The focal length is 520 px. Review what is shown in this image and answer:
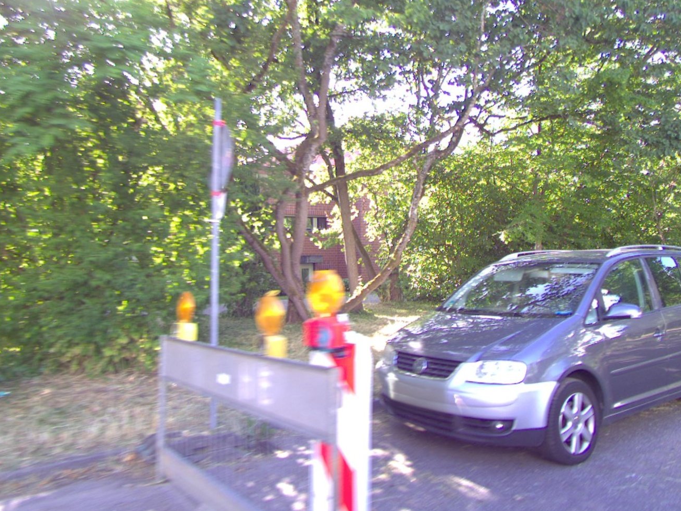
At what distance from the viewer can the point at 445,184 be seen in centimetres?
1523

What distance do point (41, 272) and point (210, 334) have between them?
384 centimetres

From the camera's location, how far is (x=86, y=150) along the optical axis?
5.57 meters

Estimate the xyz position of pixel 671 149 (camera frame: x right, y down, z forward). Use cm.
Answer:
(556, -172, 908)

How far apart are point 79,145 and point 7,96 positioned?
110 cm

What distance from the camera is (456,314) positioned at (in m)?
4.87

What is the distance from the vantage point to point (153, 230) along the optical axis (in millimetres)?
5879

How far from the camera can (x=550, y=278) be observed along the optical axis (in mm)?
4877

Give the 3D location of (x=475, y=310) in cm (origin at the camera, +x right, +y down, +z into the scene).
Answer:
(125, 49, 490)

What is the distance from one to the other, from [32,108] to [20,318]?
2.94 metres

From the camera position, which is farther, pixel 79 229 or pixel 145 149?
pixel 79 229

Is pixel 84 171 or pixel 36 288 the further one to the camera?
pixel 36 288

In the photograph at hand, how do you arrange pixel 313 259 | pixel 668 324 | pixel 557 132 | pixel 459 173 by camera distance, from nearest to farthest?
pixel 668 324 < pixel 557 132 < pixel 459 173 < pixel 313 259

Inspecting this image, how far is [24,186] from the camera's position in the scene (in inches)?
211

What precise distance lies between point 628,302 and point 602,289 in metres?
0.23

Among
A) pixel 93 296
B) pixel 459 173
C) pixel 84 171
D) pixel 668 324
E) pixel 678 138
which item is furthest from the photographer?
pixel 459 173

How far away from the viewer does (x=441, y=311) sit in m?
5.19

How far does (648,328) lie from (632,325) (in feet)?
0.90

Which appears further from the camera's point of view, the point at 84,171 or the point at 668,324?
the point at 84,171

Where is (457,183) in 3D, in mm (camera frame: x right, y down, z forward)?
(3571, -2129, 16217)

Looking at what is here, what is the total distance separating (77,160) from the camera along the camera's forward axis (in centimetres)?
562

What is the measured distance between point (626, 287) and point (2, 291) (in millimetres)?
7547

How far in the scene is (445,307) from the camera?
537 cm
